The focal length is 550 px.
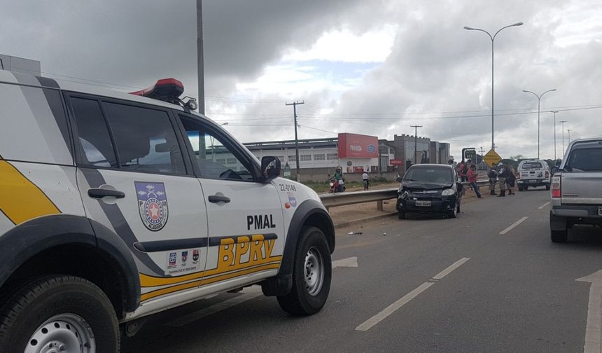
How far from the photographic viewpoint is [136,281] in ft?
11.5

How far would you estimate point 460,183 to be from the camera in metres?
18.0

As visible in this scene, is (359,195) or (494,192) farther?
(494,192)

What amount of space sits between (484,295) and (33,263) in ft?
16.4

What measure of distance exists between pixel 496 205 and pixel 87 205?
20.4m

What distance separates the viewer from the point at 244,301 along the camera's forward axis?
649cm

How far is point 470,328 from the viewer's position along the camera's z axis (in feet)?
17.1

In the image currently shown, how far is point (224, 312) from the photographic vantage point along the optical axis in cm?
604

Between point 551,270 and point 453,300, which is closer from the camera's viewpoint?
point 453,300

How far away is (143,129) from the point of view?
4.06 metres

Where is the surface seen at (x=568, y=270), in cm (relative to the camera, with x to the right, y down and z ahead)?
(387, 135, 793)

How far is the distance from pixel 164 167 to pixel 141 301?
95 centimetres

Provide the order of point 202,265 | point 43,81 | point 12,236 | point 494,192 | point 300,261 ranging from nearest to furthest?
point 12,236 < point 43,81 < point 202,265 < point 300,261 < point 494,192

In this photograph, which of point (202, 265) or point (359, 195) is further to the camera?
point (359, 195)

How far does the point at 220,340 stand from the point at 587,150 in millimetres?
8482

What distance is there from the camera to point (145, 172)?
378cm

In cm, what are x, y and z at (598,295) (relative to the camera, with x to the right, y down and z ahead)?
(346, 139, 637)

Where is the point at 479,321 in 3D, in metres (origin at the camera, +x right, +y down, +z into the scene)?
(1.74, 1.41, 5.41)

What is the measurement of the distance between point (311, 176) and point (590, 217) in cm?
5780

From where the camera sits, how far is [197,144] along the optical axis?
4567mm

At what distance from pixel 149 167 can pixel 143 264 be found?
69cm

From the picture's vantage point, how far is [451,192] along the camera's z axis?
1623 cm

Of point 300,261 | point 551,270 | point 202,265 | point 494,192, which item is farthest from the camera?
point 494,192
